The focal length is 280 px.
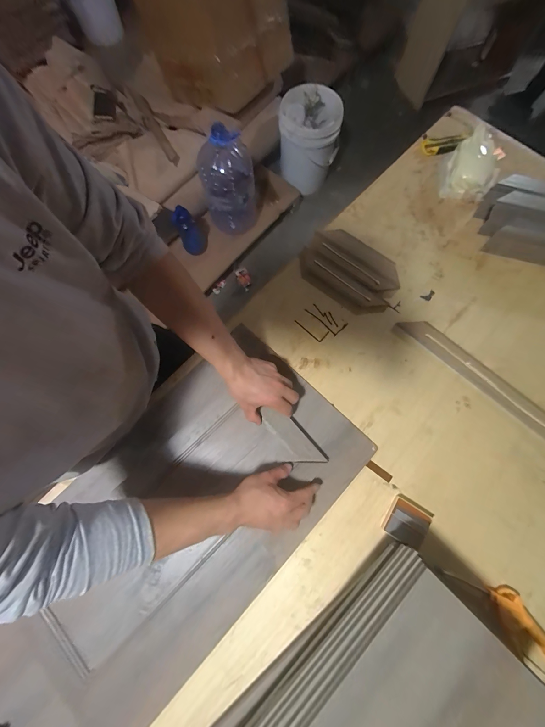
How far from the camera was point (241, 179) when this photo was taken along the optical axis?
1319 millimetres

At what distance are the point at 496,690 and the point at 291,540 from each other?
299mm

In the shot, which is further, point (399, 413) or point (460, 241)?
point (460, 241)

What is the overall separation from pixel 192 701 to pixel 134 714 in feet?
0.286

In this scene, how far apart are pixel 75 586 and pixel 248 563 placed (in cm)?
28.6

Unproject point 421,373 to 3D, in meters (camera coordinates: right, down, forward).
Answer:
(0.305, 0.020, 0.582)

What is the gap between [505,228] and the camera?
58.3cm

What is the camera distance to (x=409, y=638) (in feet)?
1.281

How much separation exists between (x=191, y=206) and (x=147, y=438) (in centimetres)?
126.8

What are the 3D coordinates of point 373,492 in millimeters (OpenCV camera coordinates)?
(185, 237, 522)

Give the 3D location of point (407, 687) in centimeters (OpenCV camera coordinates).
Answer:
(16.9, 40.6, 35.7)

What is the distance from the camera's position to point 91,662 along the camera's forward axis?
451mm

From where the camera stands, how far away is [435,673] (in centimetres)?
36.4

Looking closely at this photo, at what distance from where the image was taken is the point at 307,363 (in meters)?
0.585

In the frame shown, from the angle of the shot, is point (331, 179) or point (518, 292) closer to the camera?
point (518, 292)

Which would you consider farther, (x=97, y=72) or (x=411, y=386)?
(x=97, y=72)

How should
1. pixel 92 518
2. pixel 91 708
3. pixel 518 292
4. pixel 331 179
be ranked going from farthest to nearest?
pixel 331 179 > pixel 518 292 > pixel 91 708 > pixel 92 518

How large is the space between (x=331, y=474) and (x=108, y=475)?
411 millimetres

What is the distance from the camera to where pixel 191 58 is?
1.151 metres

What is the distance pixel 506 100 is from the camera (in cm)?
166.9

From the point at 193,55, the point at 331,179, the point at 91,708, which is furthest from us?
the point at 331,179

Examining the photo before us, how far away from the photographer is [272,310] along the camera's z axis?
0.608 metres

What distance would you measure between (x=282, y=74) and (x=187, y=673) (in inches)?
80.46
